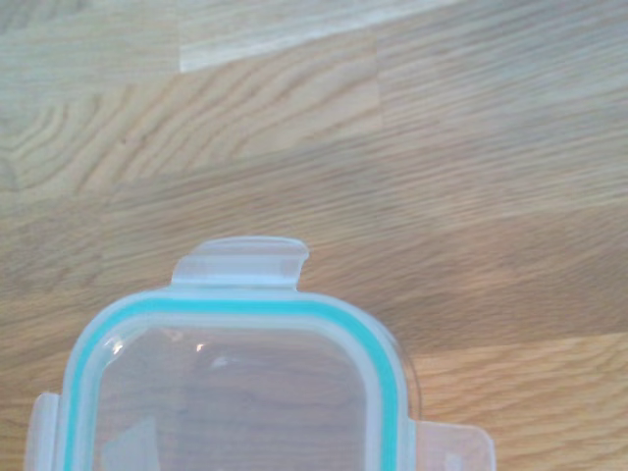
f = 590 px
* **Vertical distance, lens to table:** 25.5 cm.
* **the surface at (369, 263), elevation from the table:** 0.0 cm.
